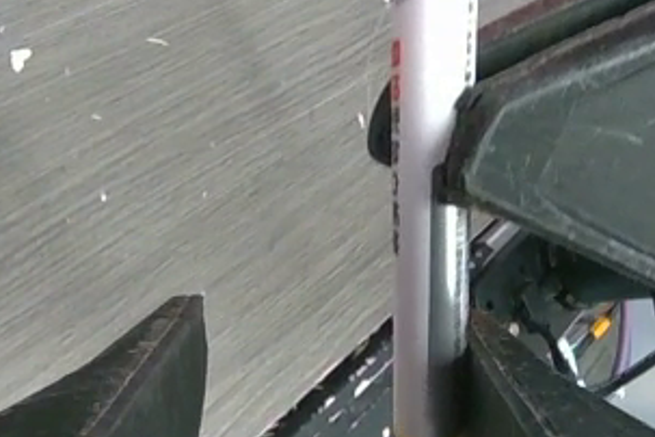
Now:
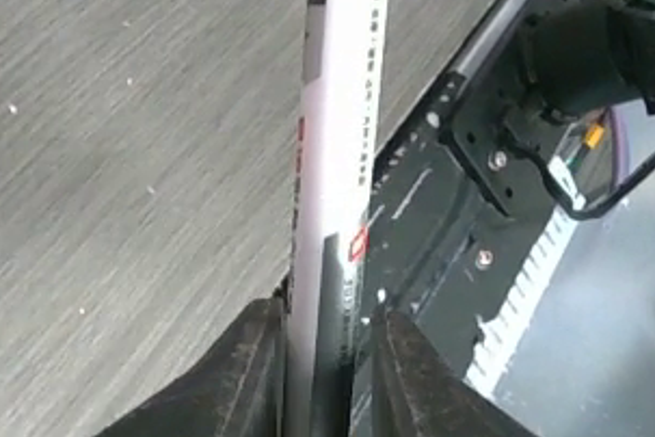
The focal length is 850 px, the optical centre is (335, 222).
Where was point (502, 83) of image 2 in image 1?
[524, 261]
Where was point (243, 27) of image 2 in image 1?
[308, 167]
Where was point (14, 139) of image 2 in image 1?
[98, 223]
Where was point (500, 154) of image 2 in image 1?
[514, 325]
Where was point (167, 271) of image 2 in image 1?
hidden
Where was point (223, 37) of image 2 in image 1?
[290, 173]
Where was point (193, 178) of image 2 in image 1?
[241, 290]
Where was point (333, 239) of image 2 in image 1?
moved
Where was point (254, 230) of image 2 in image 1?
[284, 348]
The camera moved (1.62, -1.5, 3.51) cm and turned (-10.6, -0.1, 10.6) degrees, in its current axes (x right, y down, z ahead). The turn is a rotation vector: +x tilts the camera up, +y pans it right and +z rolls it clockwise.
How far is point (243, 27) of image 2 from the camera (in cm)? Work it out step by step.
In image 1: (308, 167)
Lens distortion: small
Corrected for the turn = (308, 167) rotated by (10.6, 0.1, -10.6) degrees = (284, 12)
Shift in x = 284 - 243 = 41 px
Pixels from centre = 284 - 335 = -51 px
Depth = (focal length × move right - pixels from centre × move ahead) / shift = (850 × 1.62 - (-51) × 3.51) / 41 = (1377 - (-179.01)) / 41 = 1556.01 / 41 = 38.0 cm
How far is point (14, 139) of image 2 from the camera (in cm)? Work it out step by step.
In image 1: (98, 223)
Lens distortion: small
Corrected for the turn = (98, 223) rotated by (10.6, 0.1, -10.6) degrees = (86, 109)
Shift in x = 86 - 14 = 72 px
Pixels from centre = 86 - 335 = -249 px
Depth = (focal length × move right - pixels from centre × move ahead) / shift = (850 × 1.62 - (-249) × 3.51) / 72 = (1377 - (-873.99)) / 72 = 2250.99 / 72 = 31.3 cm
